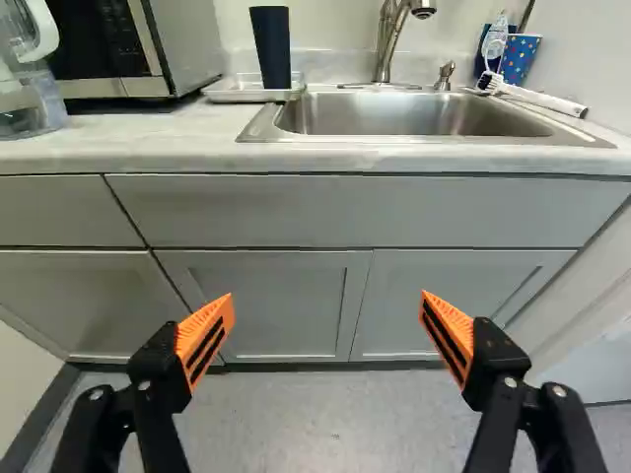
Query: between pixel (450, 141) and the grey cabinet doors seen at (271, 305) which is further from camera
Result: grey cabinet doors seen at (271, 305)
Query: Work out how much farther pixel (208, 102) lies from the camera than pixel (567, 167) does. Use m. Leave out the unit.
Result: 0.180
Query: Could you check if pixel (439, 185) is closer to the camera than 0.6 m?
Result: Yep
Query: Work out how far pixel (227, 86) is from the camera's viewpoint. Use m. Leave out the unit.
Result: 0.624
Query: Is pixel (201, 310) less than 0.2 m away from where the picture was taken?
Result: Yep
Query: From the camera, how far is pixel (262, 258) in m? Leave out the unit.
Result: 0.498
